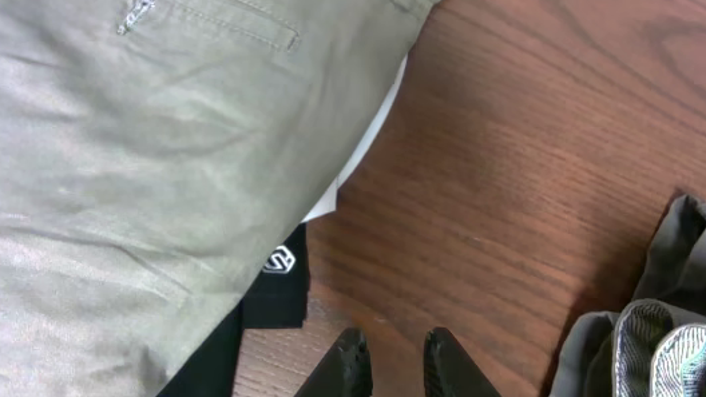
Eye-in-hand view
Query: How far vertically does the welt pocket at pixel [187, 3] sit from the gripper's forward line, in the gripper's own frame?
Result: up: 65 millimetres
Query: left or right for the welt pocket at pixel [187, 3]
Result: left
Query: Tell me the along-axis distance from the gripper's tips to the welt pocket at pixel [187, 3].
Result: 155 millimetres
